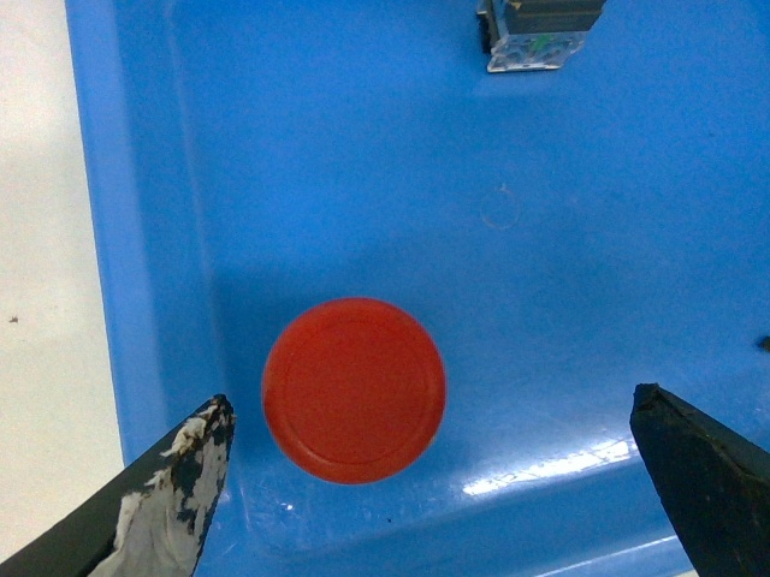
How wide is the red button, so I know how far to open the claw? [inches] 1.4 inches.
